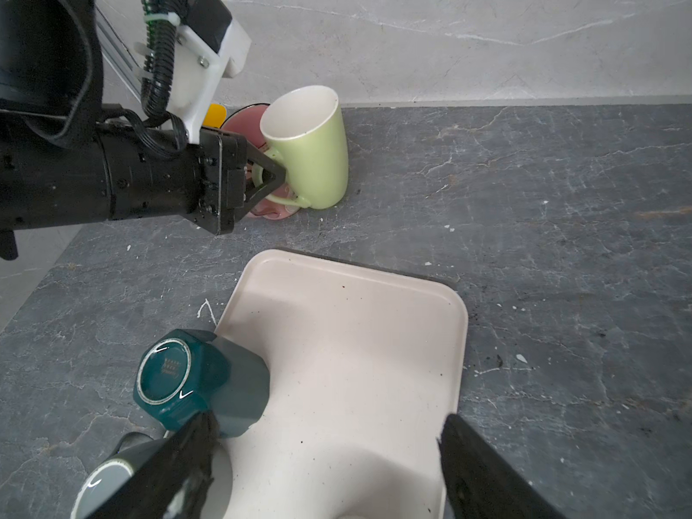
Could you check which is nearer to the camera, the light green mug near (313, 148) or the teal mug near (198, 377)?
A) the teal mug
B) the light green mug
A)
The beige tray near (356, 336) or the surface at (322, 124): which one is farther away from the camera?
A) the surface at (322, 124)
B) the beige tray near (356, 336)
B)
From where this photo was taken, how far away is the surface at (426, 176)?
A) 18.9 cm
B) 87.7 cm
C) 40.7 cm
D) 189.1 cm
C)
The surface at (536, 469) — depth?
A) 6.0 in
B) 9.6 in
B)
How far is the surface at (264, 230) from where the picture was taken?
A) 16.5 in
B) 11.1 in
A)
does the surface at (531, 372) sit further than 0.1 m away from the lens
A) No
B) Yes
B)
